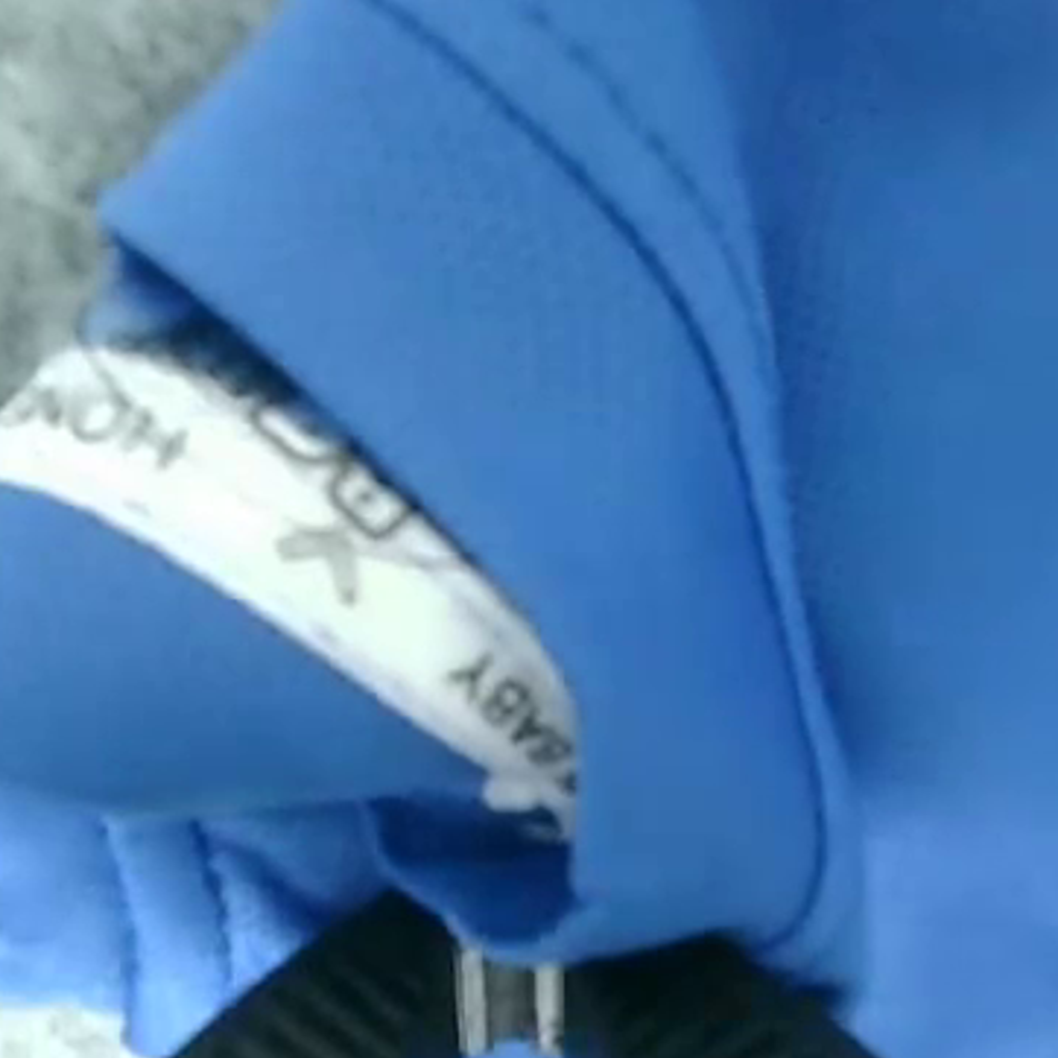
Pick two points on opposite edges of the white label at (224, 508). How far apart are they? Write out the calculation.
True size ≈ 4.2 cm
Edge pixels: (22, 395), (570, 702)
Size in pixels = √((570 − 22)² + (702 − 395)²) = 628 px
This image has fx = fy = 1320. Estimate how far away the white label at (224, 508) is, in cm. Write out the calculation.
Distance from the camera = focal length × true size ÷ size in pixels = 1320 × 4.2 ÷ 628 = 8.8 cm
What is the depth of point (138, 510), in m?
0.09
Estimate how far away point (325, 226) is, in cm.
8.2
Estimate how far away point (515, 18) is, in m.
0.08
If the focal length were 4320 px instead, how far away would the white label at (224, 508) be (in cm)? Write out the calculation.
Distance from the camera = focal length × true size ÷ size in pixels = 4320 × 4.2 ÷ 628 = 28.9 cm
